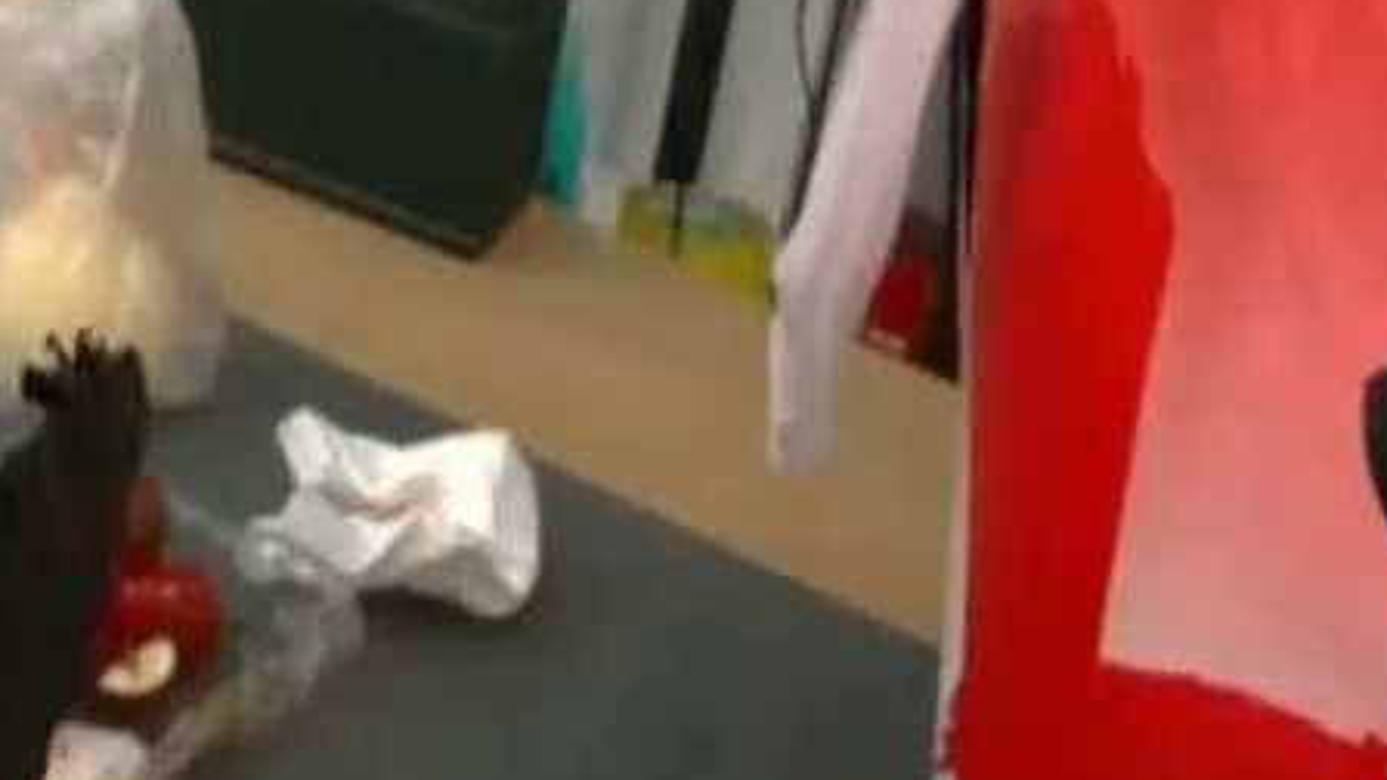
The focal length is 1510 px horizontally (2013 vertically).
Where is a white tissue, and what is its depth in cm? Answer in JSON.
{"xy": [441, 515], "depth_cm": 49.8}
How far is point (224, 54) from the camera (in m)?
0.756
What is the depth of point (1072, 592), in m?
0.232
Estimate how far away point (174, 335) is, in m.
0.531
